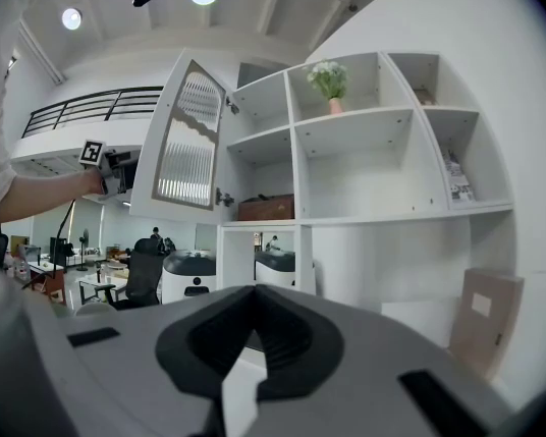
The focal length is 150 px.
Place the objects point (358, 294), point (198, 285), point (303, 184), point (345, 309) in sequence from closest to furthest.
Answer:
1. point (345, 309)
2. point (303, 184)
3. point (198, 285)
4. point (358, 294)

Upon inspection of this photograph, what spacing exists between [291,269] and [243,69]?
4.13 metres

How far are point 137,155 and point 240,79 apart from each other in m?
3.70

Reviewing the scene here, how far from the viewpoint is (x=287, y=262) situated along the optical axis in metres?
1.27

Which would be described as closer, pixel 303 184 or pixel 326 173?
pixel 303 184

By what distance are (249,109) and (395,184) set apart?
77.8cm

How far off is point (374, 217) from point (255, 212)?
0.36 meters

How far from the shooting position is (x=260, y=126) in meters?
0.76

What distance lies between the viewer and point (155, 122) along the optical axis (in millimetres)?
288

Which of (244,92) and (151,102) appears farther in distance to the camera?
(151,102)

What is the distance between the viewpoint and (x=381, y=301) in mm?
828

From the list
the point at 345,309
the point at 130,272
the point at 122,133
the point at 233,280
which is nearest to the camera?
the point at 345,309

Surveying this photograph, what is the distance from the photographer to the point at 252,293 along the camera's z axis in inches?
4.09

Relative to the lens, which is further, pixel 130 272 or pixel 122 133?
pixel 122 133

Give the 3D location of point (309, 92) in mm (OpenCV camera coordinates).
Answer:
(182, -579, 578)

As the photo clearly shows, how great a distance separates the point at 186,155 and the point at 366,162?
673 mm

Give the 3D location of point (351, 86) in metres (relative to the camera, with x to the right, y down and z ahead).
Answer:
(0.382, -0.597, 0.530)

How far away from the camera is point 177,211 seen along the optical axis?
0.37 meters

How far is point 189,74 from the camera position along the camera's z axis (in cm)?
36.2

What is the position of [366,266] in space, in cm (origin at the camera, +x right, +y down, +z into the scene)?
(64.9, 33.6, 98.3)

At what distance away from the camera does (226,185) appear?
54.8cm

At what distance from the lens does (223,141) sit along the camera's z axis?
53.4 cm

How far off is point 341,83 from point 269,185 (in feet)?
1.72
